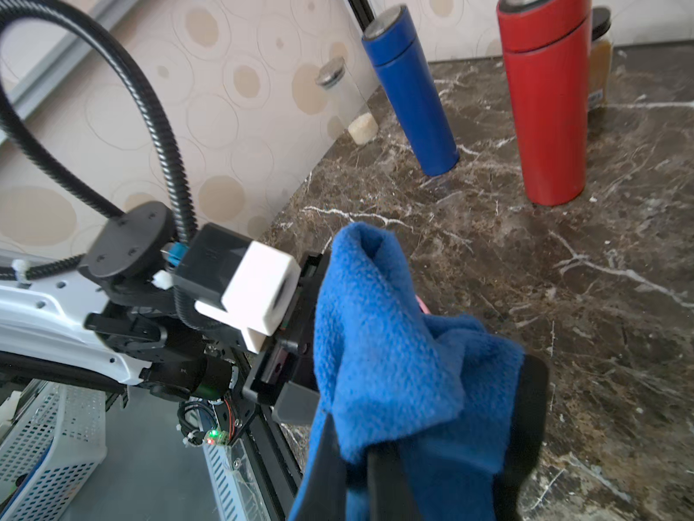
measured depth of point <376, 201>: 545 millimetres
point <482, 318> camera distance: 340 millimetres
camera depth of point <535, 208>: 367 millimetres
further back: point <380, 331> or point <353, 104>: Point <353, 104>
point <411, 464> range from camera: 80 millimetres
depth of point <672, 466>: 213 millimetres
